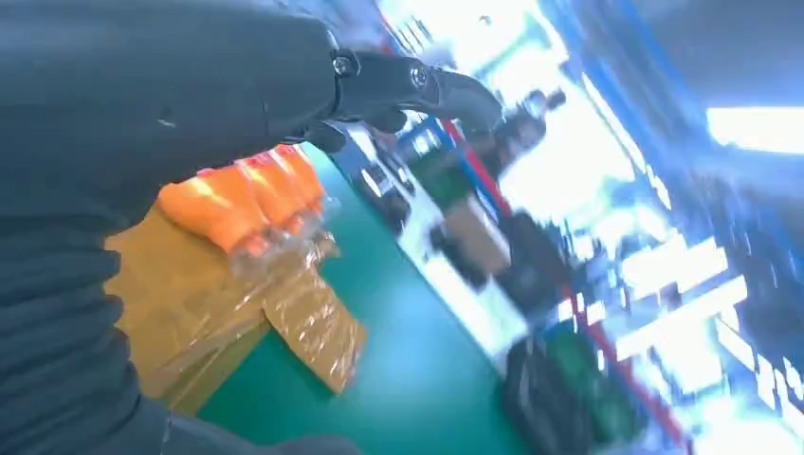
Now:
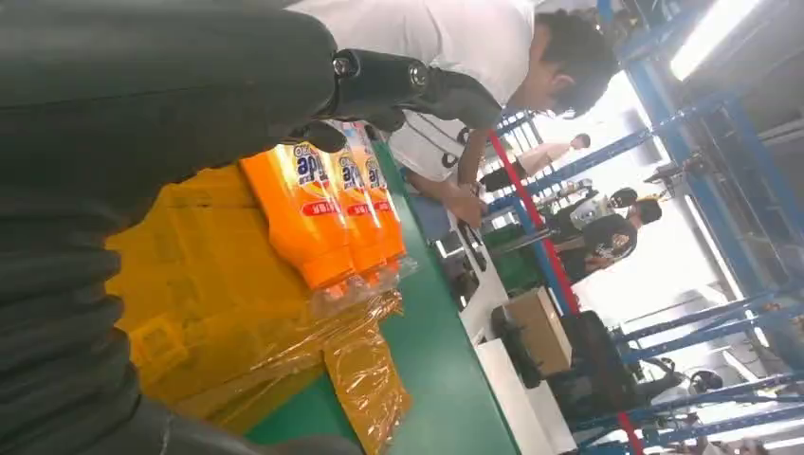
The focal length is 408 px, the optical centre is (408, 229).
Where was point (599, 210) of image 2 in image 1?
[511, 113]
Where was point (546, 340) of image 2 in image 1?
[484, 245]
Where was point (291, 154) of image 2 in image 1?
hidden
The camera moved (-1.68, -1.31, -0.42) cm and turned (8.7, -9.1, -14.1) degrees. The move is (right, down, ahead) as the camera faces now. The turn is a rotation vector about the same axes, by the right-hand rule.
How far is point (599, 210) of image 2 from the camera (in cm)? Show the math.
Same point in image 1: (511, 113)
Lens distortion: small
Corrected for the turn = (511, 113) rotated by (-8.7, 9.1, 14.1) degrees = (598, 210)
Disparity in x = 598 - 599 = -1 px, too small to triangulate
Depth ~ 301.8 cm
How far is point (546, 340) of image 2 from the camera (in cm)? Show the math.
Same point in image 1: (484, 245)
Lens distortion: small
Corrected for the turn = (484, 245) rotated by (-8.7, 9.1, 14.1) degrees = (541, 337)
Disparity in x = 541 - 546 = -5 px, too small to triangulate
Depth ~ 101.9 cm
